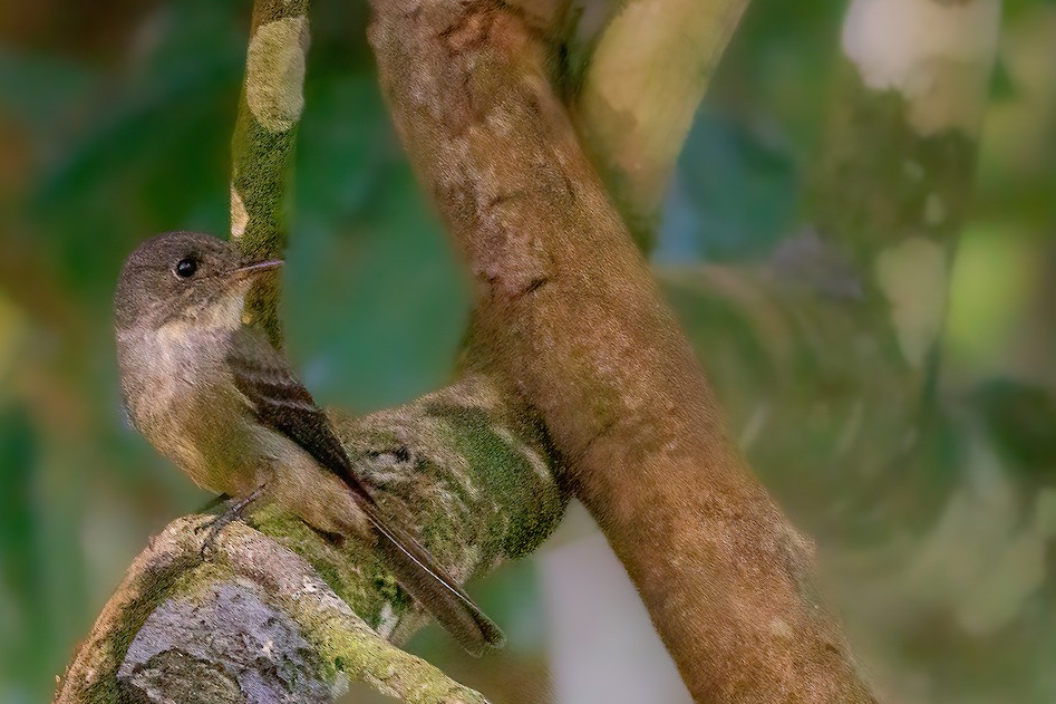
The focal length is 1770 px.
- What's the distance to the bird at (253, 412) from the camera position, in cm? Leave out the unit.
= 45.8
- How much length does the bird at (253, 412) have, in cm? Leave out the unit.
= 13.5
